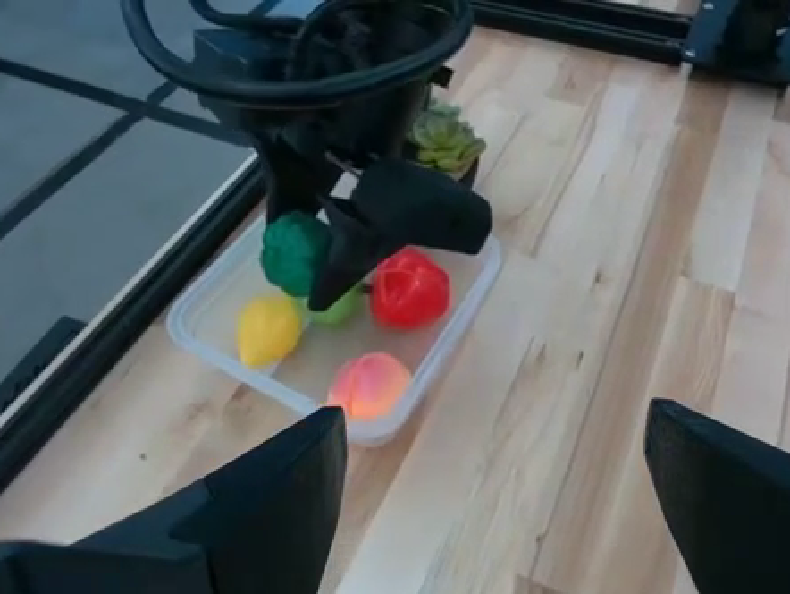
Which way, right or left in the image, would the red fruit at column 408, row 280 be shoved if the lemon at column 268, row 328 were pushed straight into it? Right
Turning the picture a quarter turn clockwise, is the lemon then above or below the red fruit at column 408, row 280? Above
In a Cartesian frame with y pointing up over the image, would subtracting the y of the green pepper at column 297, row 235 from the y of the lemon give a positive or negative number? Negative
